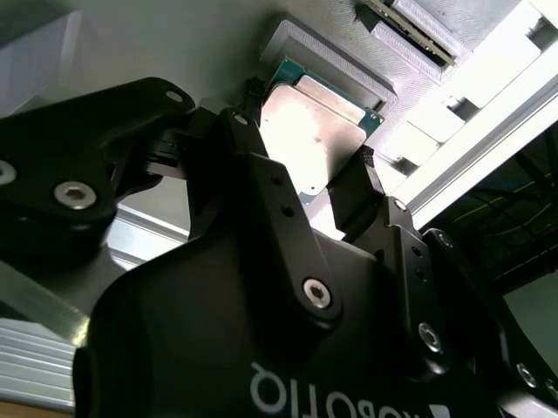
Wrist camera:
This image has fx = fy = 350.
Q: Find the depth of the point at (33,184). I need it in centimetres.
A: It's roughly 6.1 cm from the lens.
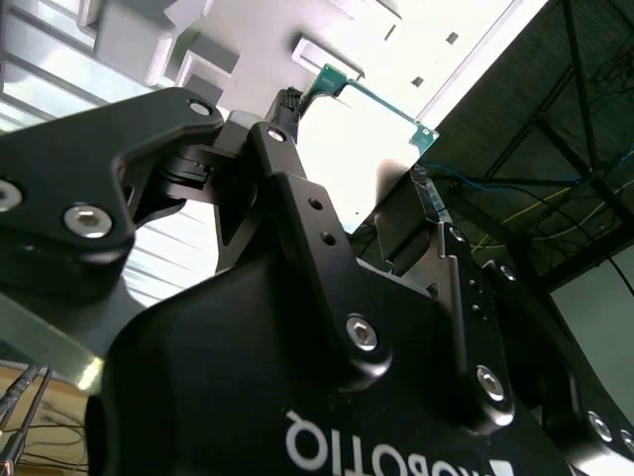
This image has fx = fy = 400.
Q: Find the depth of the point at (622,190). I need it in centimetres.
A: It's roughly 138.2 cm from the lens.
